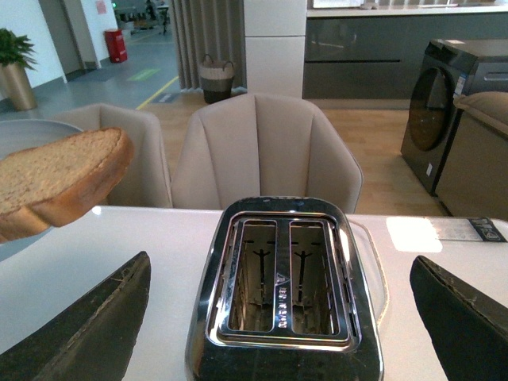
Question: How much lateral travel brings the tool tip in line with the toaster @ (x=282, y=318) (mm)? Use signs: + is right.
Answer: 15

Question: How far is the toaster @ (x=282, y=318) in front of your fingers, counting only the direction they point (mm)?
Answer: 95

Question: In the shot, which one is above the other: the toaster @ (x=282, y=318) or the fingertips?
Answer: the fingertips

